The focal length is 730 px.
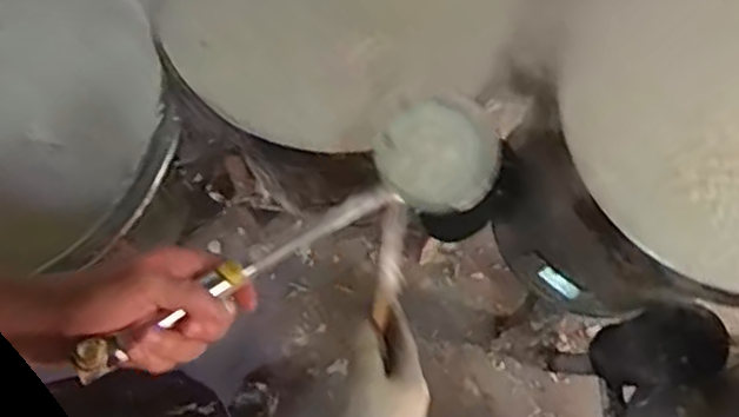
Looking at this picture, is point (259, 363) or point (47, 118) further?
point (259, 363)

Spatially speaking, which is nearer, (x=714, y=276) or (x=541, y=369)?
(x=714, y=276)

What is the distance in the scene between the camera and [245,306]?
47.0cm

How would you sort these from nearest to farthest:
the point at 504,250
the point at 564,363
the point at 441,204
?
the point at 441,204
the point at 504,250
the point at 564,363

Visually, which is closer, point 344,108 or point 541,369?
point 344,108

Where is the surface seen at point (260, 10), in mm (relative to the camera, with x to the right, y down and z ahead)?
(-108, -197, 722)

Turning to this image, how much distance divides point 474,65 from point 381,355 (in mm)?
330

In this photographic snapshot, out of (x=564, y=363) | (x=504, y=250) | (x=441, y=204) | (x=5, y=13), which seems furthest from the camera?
(x=564, y=363)

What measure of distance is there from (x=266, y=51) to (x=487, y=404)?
1.031 m

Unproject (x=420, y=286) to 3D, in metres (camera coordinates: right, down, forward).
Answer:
(0.108, 0.165, 1.530)

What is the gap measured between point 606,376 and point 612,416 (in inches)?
2.58

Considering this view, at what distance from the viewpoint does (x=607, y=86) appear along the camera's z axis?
77.5 cm

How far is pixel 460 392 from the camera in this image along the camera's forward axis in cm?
152.4

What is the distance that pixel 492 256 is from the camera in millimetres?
1580

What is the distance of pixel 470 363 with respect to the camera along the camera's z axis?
5.014ft

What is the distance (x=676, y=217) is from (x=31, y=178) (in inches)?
32.78

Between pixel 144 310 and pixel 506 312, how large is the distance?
46.07 inches

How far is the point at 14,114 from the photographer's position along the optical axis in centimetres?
100.7

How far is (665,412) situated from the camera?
103.4 cm

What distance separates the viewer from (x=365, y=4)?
0.722 m

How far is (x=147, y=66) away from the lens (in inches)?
39.16

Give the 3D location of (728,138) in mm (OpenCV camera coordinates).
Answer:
(360, -70, 727)

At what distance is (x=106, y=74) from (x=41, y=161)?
6.07 inches
